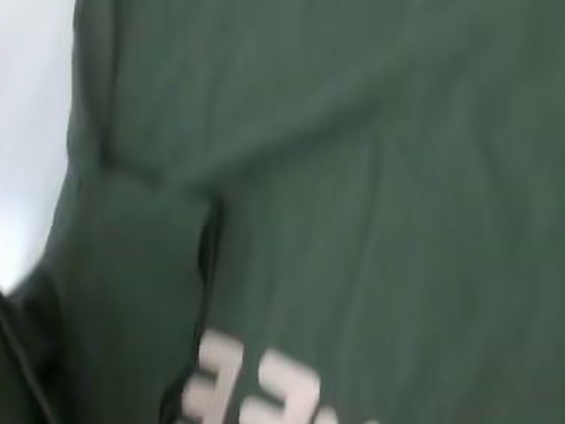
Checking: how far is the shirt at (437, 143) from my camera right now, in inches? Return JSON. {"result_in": 14}
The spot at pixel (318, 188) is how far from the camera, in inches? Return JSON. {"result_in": 15}
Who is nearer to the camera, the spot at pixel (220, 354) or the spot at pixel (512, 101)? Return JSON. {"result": "spot at pixel (512, 101)"}
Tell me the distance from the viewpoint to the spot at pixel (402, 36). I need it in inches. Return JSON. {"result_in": 15}
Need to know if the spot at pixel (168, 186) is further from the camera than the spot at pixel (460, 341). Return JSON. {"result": true}
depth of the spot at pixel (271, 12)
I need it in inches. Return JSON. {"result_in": 17}
